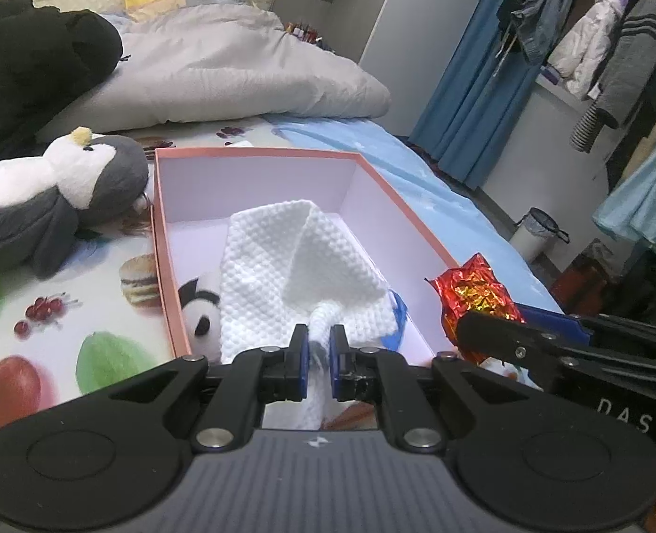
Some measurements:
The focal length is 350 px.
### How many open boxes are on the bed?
One

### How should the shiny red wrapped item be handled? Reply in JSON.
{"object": "shiny red wrapped item", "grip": "gentle pinch", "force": "low", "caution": "avoid crushing or tearing the wrapper"}

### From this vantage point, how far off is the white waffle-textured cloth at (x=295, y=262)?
166 millimeters

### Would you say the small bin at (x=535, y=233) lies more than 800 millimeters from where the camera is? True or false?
True

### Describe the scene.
A black two-jawed gripper is holding a white textured cloth at an open pink-edged box on a bed. A grey and white plush toy lies to the left of the box, with a pale quilt behind it. Clothes hang on the right side of the room, near a blue curtain.

